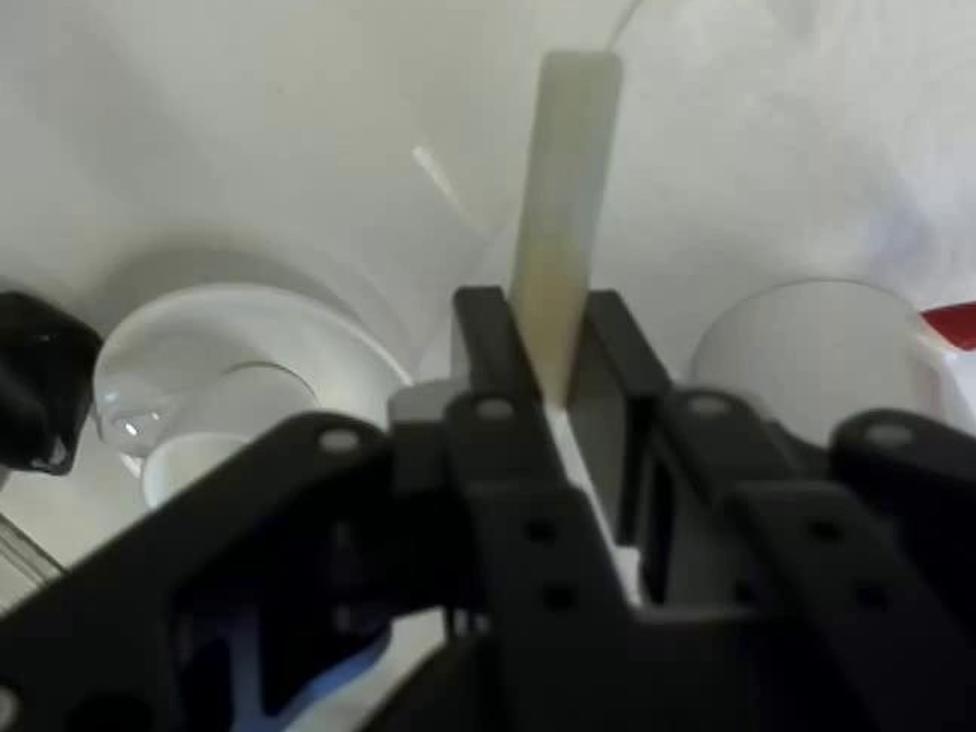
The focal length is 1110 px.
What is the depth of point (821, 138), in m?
0.308
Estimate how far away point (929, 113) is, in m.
0.297
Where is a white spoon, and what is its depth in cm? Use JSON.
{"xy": [573, 169], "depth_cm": 14.8}
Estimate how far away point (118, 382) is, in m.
0.390
